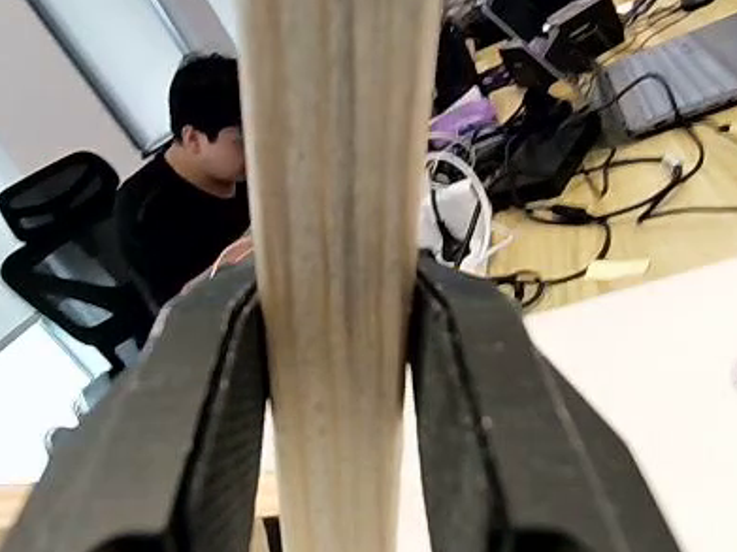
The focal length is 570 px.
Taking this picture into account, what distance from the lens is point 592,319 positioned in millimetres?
462

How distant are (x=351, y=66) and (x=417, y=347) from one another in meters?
0.043

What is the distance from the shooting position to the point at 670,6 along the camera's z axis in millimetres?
1131

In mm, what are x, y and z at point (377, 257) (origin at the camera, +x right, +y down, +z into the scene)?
(1, -3, 80)

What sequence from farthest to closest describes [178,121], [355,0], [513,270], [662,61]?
[178,121] → [662,61] → [513,270] → [355,0]

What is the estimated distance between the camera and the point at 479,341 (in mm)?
71

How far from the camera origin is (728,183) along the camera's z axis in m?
0.536

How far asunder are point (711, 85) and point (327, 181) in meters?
0.775

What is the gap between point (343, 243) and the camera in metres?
0.079

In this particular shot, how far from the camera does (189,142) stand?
109.3 centimetres

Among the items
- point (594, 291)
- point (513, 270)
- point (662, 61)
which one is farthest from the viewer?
point (662, 61)

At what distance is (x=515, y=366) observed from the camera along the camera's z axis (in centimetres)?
6.7

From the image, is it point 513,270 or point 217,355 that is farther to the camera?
point 513,270

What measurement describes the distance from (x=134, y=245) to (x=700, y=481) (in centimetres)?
103.5

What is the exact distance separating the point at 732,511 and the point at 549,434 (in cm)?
30.2

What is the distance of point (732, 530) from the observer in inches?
11.47

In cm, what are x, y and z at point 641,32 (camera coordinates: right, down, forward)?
(51.4, -46.0, 108.3)

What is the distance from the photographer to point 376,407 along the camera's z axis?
0.297ft

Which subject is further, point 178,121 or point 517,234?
point 178,121

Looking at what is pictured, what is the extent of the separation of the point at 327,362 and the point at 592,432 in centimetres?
3.9

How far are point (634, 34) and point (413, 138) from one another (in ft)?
3.989

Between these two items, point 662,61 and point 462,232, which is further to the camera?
point 662,61

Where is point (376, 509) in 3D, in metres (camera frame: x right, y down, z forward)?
(0.001, 0.039, 0.098)
